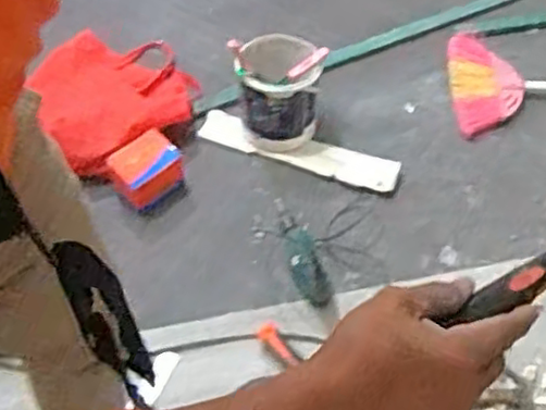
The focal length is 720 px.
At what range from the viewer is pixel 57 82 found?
1.596 metres

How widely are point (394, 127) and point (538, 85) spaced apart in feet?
1.256

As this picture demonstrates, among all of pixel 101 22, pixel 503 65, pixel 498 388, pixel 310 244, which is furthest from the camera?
pixel 101 22

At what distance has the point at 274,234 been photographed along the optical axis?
149.0cm

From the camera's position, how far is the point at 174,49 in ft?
5.929

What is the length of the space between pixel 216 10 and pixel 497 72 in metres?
0.752

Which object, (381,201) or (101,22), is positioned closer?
(381,201)

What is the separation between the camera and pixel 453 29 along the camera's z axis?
178.6cm

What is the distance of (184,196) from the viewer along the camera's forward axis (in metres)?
1.555

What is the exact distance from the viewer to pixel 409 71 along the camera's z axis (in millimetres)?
1722

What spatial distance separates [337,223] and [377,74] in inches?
17.07

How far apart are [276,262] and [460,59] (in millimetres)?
696

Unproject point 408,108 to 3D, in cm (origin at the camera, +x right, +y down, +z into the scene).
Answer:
(32.0, -22.9, 166.5)

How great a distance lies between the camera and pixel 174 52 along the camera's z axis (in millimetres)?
1766

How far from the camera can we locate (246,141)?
1598 mm

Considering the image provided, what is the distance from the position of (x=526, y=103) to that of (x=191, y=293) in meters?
0.892

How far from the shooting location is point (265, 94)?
56.99 inches

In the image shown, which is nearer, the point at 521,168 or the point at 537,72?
the point at 521,168

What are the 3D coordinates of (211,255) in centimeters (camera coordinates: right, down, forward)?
(-12.4, 10.0, 148.9)

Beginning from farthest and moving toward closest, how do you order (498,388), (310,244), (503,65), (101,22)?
(101,22) > (503,65) > (310,244) > (498,388)

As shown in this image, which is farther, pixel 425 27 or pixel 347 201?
pixel 425 27

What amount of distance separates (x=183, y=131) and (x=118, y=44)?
1.396 ft

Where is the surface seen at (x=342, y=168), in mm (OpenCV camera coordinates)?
(150, -81, 1543)
